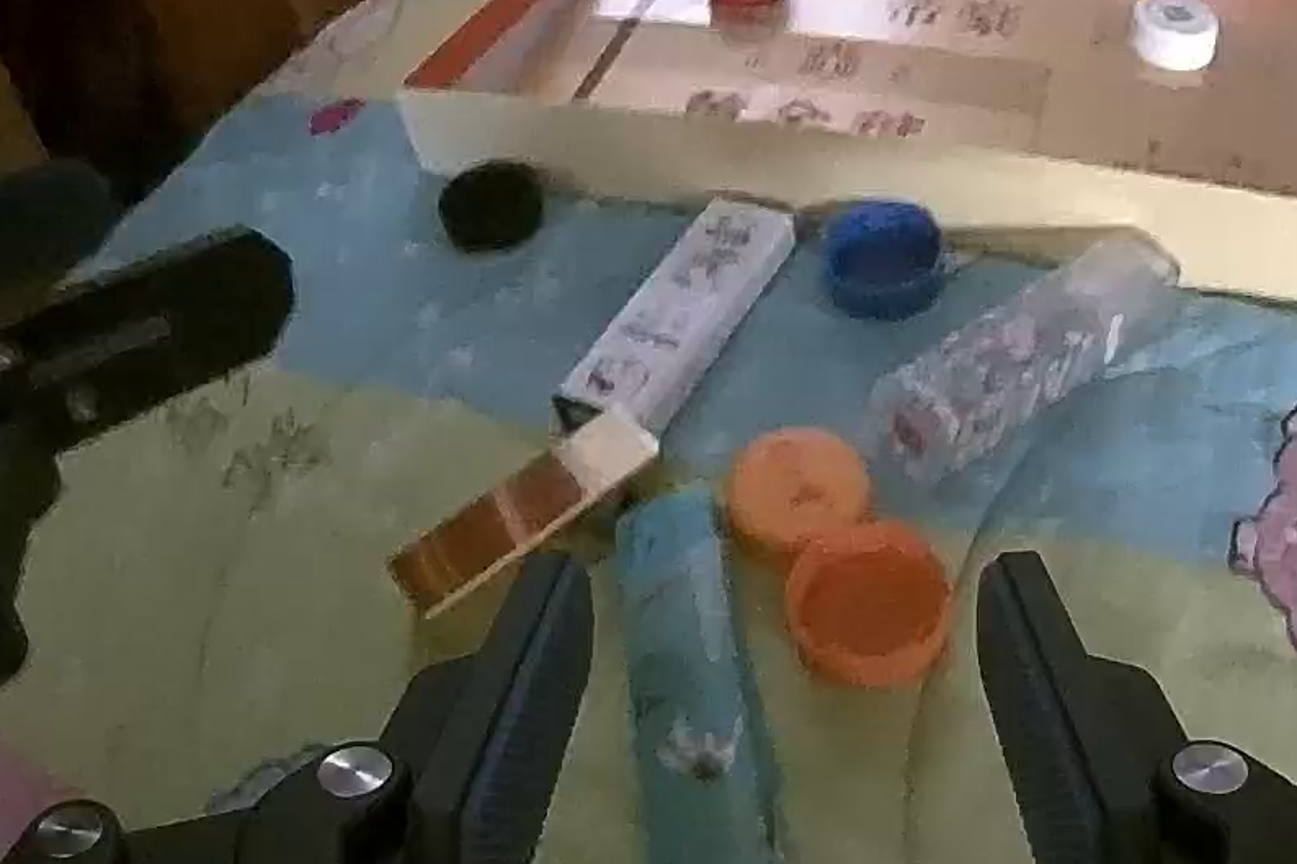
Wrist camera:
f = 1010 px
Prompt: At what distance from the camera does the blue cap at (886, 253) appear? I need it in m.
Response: It's about 0.253 m away.

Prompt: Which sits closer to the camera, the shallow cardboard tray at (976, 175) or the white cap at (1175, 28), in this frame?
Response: The shallow cardboard tray is nearer the lens.

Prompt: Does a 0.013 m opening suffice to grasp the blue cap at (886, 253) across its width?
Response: Nope.

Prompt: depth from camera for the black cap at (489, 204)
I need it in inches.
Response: I'd say 11.0 in.

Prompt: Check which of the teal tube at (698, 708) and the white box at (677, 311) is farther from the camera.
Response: Farther: the white box

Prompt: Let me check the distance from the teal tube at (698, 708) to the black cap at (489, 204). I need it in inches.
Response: That's roughly 6.5 in.

